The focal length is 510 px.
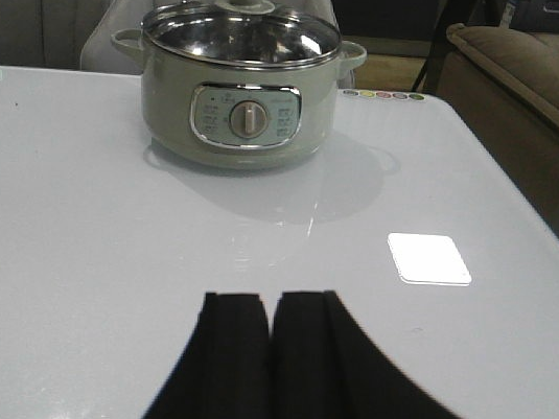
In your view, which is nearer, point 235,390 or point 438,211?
point 235,390

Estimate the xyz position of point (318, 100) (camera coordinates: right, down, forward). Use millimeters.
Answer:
(44, -124, 585)

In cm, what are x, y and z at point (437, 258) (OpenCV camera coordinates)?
(15.9, 4.9, 52.9)

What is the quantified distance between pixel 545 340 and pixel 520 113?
97.7 cm

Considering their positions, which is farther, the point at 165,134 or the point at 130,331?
the point at 165,134

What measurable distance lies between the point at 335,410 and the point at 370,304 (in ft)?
1.272

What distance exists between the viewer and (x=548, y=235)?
1.915 feet

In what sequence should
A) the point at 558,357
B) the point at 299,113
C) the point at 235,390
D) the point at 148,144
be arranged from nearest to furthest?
the point at 235,390
the point at 558,357
the point at 299,113
the point at 148,144

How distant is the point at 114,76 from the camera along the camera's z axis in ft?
2.656

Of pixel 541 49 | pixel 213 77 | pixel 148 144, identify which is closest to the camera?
pixel 213 77

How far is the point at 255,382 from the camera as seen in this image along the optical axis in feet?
0.299

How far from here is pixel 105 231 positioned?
50.4 cm

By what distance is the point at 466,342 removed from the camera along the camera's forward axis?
0.443m

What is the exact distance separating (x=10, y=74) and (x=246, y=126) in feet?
1.500

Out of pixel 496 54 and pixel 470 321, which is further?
pixel 496 54

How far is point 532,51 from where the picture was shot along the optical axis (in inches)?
53.83

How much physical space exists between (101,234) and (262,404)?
1.468ft

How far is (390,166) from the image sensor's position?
671 millimetres

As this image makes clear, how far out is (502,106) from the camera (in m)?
1.374

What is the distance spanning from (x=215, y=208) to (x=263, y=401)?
1.548 feet

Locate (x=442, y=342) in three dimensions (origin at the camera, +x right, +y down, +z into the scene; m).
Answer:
(0.136, 0.110, 0.440)

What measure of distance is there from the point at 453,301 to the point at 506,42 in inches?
47.36

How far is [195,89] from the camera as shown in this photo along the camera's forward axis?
0.537m
